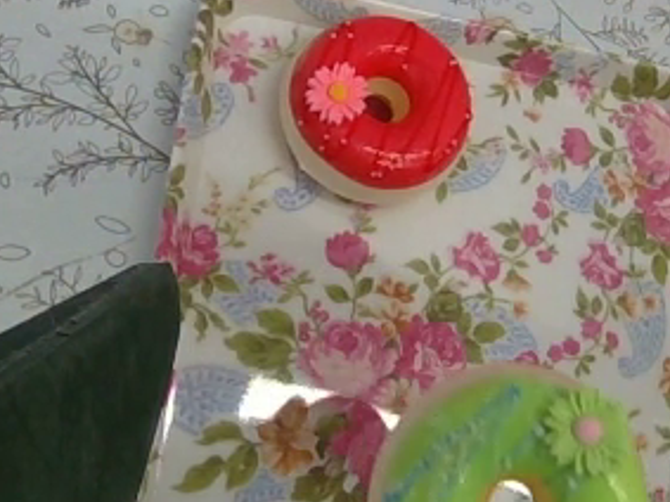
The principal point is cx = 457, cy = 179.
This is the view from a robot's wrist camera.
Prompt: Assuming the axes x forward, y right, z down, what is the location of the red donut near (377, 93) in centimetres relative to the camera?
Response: (32.4, -2.8, -3.0)

